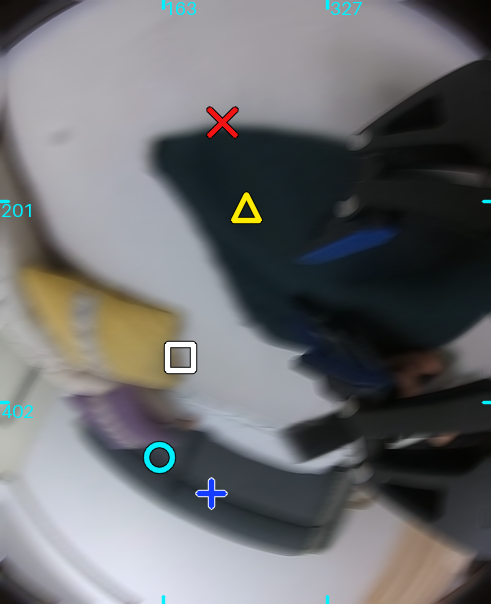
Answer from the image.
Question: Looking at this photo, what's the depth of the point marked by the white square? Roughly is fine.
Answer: ~21 inches

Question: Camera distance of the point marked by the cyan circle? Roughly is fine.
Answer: ~48 inches

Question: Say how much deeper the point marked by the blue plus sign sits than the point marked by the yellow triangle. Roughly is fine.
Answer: ~37 inches

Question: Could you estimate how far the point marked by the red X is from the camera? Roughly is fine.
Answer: ~5 inches

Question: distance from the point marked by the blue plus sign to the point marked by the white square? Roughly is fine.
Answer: ~47 inches

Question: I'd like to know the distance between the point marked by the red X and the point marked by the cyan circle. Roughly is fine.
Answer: ~65 inches

